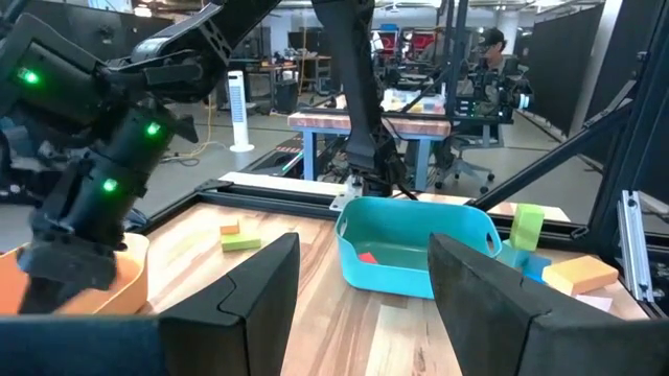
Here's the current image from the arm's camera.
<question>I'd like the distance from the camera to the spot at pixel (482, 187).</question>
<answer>Approximately 301.1 cm.</answer>
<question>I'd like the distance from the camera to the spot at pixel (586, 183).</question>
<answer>Approximately 314.1 cm.</answer>
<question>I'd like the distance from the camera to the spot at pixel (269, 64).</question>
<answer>Approximately 475.5 cm.</answer>
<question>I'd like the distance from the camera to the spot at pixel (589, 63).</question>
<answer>Approximately 345.3 cm.</answer>
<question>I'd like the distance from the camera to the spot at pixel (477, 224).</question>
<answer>Approximately 49.0 cm.</answer>
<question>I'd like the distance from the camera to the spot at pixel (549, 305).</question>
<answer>Approximately 6.2 cm.</answer>
